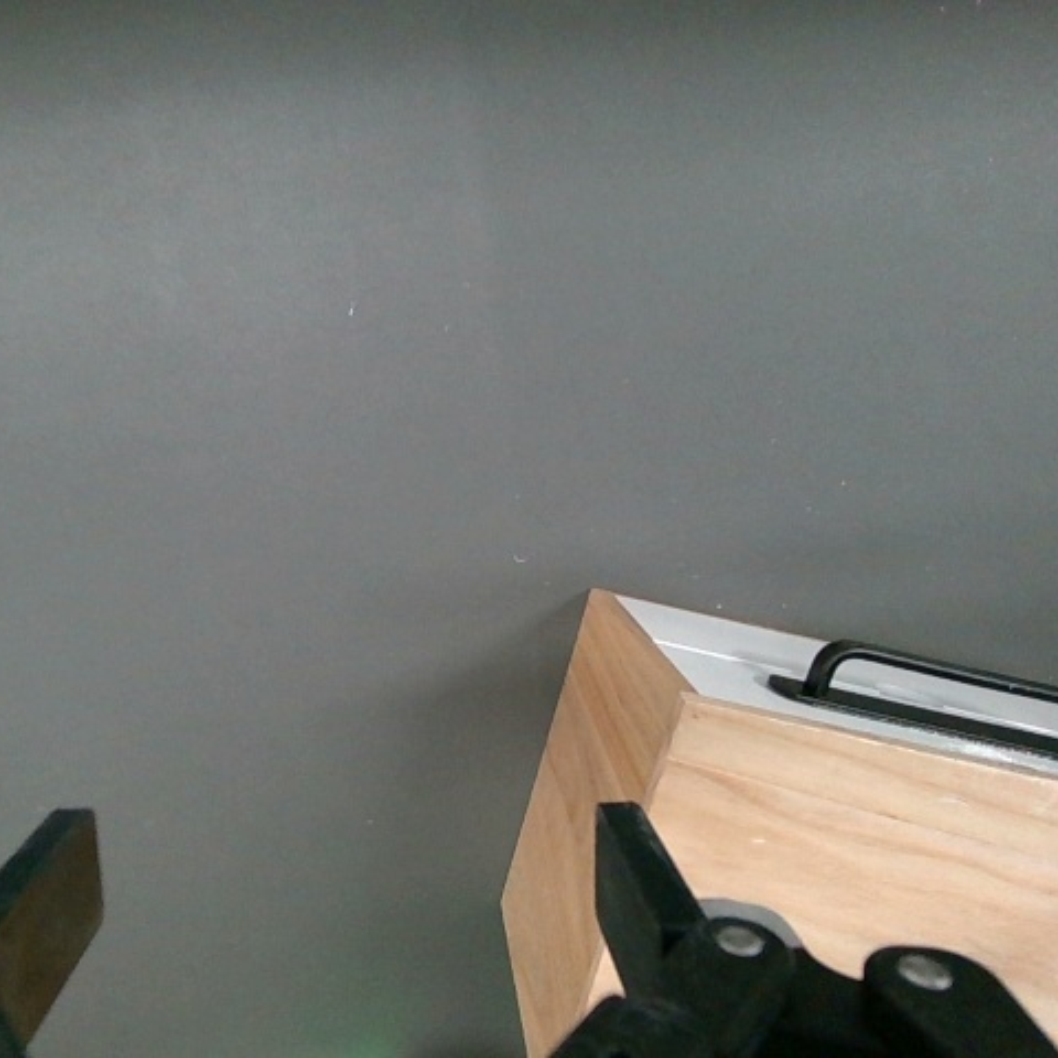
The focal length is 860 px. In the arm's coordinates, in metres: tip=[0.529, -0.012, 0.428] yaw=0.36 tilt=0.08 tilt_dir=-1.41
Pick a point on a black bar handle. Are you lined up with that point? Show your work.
Black bar handle: at (840, 651)
Spot straight below the gripper: (399, 524)
Offset right in the picture ≈ 0.233 m
Offset up in the picture ≈ -0.046 m
Picture right, in the arm's axes = (cos(yaw), sin(yaw)) = (cos(0.36), sin(0.36)) = (0.936, 0.352)
Picture up, in the arm's axes = (-sin(yaw), cos(yaw)) = (-0.352, 0.936)
Move = offset right · picture right + offset up · picture up = 0.233 · (0.936, 0.352) + (-0.046) · (-0.352, 0.936) = (0.234, 0.039) m
New position = tip + move = (0.529, -0.012) + (0.234, 0.039) = (0.763, 0.027) m
Distance to move = √(0.234² + 0.039²) = 0.237 m
Lined up (within 0.02 m)? 0.237 ≥ 0.02, so no
